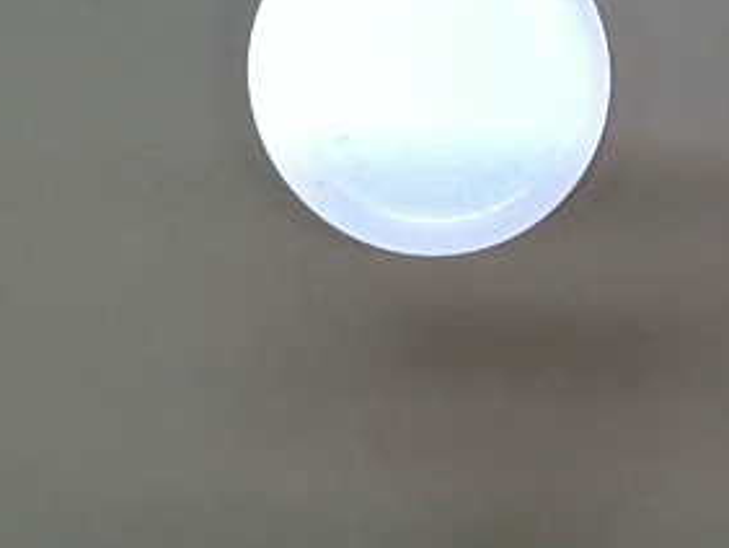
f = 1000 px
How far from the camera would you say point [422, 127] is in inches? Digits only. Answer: 20.8
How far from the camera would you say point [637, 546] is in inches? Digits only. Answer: 23.1
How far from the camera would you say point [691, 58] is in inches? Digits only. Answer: 19.7
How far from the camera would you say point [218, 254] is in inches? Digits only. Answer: 22.7
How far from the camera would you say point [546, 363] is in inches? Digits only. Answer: 22.1
